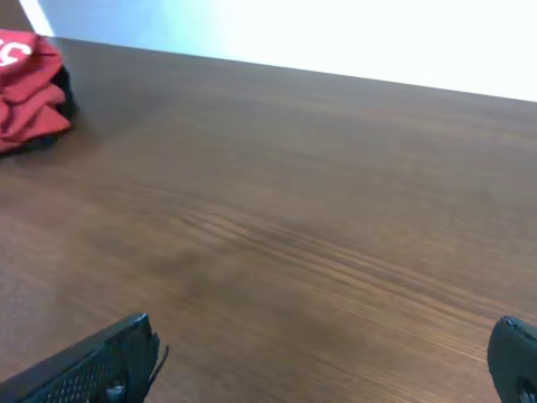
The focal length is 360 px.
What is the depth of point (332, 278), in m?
0.305
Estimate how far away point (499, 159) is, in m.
0.431
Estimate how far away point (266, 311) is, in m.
0.282
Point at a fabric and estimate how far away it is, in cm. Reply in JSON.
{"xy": [16, 99], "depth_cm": 44.2}
